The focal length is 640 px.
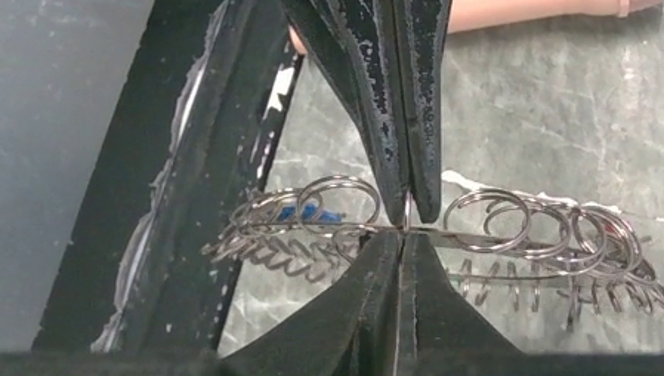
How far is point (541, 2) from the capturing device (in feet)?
1.186

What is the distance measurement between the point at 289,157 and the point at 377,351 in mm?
331

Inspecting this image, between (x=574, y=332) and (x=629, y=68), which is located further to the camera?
(x=629, y=68)

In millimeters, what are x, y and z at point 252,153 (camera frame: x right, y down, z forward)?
(-50, -23, 425)

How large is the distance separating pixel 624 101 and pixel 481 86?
87 millimetres

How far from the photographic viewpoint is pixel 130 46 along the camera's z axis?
0.470 metres

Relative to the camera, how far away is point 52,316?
1.422 feet

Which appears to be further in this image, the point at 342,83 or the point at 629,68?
the point at 629,68

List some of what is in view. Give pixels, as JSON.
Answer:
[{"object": "blue key", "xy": [305, 215]}]

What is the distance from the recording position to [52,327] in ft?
1.415

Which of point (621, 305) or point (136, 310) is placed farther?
point (136, 310)

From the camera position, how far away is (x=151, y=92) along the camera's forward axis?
45.4 cm

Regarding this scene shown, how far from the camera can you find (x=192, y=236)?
42.1cm

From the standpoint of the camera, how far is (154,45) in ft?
1.518

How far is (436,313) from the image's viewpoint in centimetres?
9.4

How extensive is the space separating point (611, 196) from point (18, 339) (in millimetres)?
377

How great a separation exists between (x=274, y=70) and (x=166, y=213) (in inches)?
4.56

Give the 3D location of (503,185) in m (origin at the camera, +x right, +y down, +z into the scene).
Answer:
(0.102, -0.001, 0.372)
